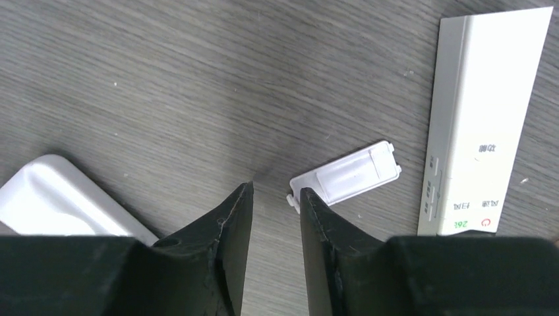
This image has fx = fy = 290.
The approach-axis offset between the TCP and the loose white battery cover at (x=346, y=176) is 0.8 cm.
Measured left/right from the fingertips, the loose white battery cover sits 3.8 cm to the right.
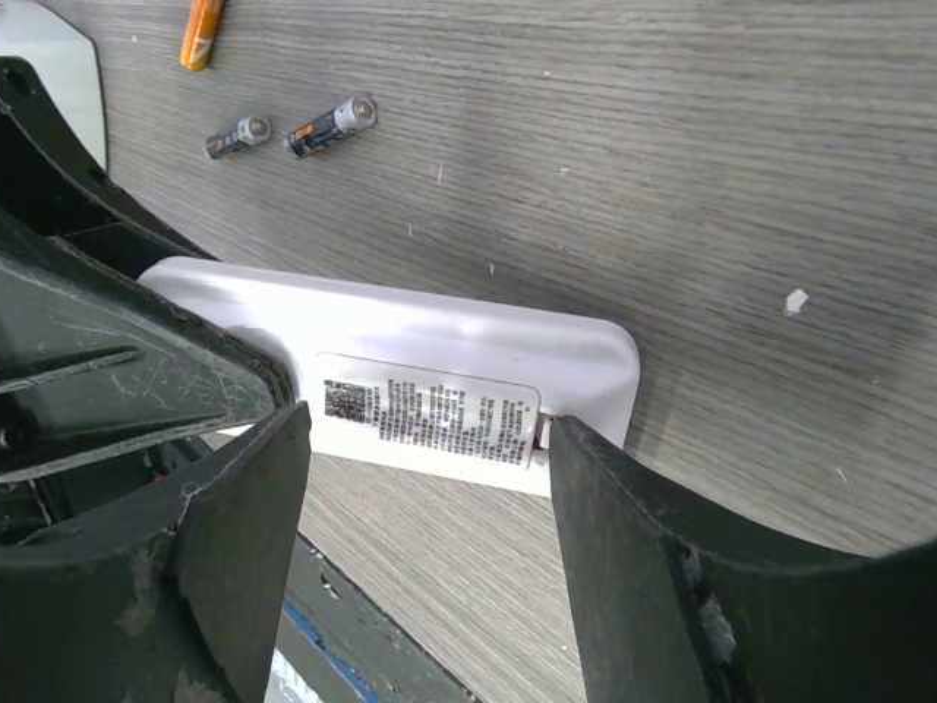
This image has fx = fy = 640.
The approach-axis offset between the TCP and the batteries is 10.2 cm.
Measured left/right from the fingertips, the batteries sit 3.2 cm to the left.
